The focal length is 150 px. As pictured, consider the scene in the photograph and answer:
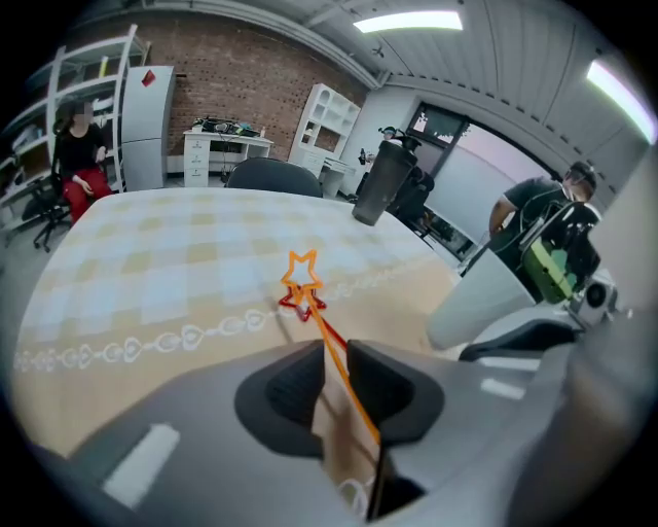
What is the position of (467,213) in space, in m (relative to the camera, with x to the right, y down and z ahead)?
(2.219, -0.831, 2.036)

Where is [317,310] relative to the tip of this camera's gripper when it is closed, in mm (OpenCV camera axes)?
(-23, -8, 36)

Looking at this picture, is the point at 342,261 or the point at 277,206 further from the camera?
the point at 277,206

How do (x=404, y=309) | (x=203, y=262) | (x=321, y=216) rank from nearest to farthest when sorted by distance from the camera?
1. (x=203, y=262)
2. (x=404, y=309)
3. (x=321, y=216)

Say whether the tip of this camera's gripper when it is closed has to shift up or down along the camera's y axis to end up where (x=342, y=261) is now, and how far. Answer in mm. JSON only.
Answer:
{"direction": "up", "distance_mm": 56}

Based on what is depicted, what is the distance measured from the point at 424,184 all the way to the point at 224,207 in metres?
1.829

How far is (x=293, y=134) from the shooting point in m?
2.330

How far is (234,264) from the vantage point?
15.1cm

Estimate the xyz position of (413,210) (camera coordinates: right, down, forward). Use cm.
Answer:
(90.2, -59.6, 157.7)

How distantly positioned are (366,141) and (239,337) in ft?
12.040

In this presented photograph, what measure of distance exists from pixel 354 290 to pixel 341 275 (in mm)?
27

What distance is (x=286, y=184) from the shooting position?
634 millimetres

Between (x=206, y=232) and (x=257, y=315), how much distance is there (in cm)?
13.4

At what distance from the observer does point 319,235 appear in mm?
254

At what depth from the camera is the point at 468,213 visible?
2.023 metres

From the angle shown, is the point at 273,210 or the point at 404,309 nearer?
the point at 404,309

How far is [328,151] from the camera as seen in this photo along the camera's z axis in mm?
2814

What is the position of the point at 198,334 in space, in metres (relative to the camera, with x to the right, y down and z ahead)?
(-0.103, 0.054, 0.092)

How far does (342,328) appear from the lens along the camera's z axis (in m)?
0.146

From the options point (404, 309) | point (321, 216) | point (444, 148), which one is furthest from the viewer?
point (444, 148)

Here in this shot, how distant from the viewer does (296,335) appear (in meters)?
0.125

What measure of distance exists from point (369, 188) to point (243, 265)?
30.6 cm

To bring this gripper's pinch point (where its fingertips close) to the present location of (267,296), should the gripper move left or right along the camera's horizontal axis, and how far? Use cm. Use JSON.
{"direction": "left", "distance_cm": 7.0}

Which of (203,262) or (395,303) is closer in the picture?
(203,262)

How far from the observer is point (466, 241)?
2.130m

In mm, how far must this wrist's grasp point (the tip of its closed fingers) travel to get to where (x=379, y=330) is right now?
69

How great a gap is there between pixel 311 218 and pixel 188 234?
0.657 feet
